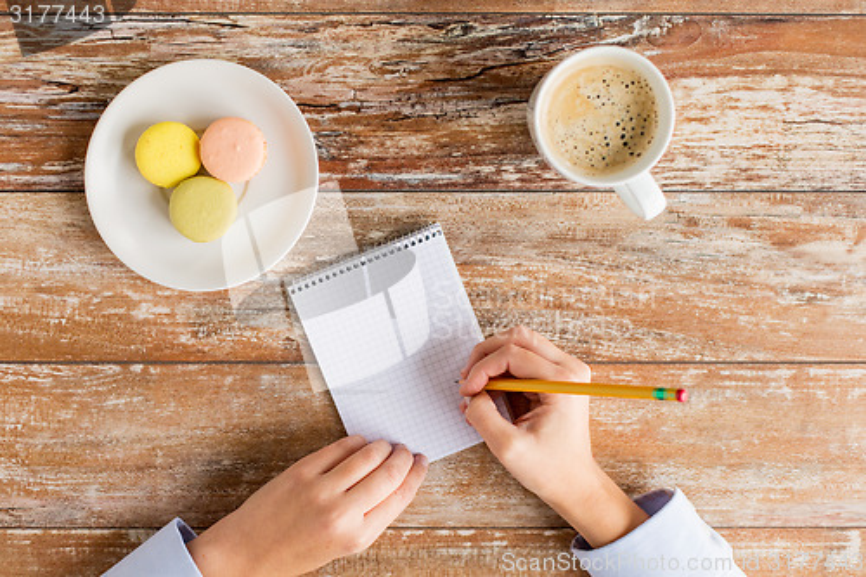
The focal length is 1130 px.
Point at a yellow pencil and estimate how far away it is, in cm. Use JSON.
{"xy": [588, 388], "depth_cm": 71.5}
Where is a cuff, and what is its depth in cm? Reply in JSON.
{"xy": [660, 544], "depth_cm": 78.6}
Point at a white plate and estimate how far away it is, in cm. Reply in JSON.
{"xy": [148, 203], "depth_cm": 77.8}
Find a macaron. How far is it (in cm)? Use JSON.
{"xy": [203, 208], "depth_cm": 75.5}
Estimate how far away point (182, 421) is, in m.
0.812
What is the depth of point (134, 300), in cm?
80.6
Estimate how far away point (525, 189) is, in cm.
80.9
